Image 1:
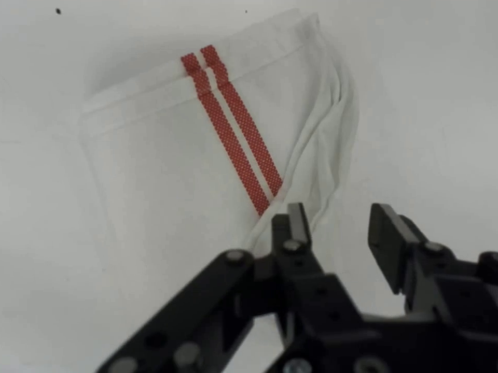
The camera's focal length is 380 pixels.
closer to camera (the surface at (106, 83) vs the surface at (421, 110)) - the surface at (106, 83)
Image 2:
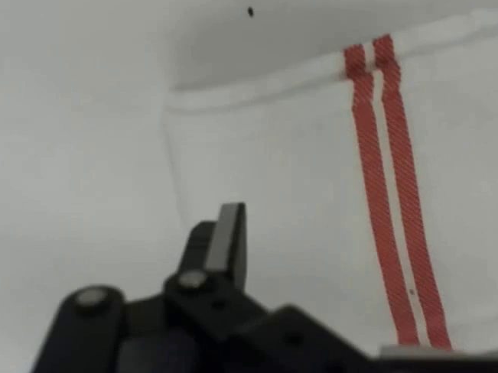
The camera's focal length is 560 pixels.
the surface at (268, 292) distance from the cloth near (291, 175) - 5.7 cm
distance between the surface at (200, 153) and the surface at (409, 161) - 9.5 cm
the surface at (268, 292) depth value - 26.5 cm
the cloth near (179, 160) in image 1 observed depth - 24.7 cm
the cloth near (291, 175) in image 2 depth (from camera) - 25.0 cm
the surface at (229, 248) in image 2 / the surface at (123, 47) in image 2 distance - 12.8 cm
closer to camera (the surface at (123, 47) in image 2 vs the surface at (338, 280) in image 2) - the surface at (123, 47) in image 2
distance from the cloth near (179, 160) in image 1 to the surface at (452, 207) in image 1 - 20.7 cm
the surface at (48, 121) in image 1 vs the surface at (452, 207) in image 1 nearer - the surface at (48, 121) in image 1
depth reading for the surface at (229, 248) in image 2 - 13.3 cm
